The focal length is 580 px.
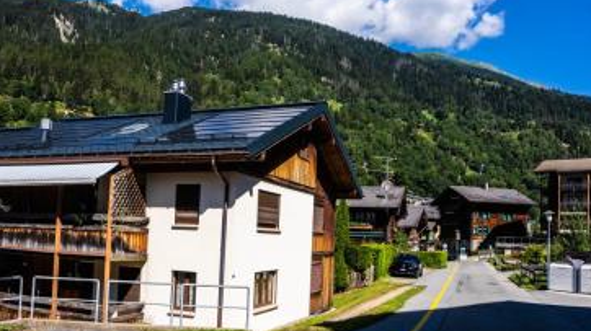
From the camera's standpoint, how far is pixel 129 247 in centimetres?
1650

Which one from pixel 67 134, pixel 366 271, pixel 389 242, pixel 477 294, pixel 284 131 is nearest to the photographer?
pixel 284 131

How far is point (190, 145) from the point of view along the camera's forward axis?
16.5 m

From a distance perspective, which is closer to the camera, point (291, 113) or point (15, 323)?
point (15, 323)

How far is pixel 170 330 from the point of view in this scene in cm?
1393

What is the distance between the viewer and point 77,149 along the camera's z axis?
17431 millimetres

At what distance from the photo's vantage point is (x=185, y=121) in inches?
812

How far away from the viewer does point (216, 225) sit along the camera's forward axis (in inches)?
655

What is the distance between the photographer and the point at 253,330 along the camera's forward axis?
17.4m

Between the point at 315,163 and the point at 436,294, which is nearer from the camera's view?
the point at 315,163

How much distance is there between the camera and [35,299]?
1562 centimetres

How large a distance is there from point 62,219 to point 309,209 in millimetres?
9322

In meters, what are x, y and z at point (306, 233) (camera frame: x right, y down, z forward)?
(0.40, 2.69, 22.52)

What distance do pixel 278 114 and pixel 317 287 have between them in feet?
27.9

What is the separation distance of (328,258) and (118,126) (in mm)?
10807

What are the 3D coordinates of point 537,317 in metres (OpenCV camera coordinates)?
(7.91, 4.97, 18.80)

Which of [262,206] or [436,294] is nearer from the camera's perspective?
[262,206]

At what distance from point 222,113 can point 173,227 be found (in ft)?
18.2

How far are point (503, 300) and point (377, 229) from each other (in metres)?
38.9

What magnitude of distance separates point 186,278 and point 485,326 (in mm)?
8589

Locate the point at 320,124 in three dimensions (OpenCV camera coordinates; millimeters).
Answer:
(926, -1495, 21695)

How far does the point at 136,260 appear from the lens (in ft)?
54.7

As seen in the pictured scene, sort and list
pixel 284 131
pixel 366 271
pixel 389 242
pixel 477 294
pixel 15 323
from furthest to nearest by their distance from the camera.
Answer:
pixel 389 242, pixel 366 271, pixel 477 294, pixel 284 131, pixel 15 323
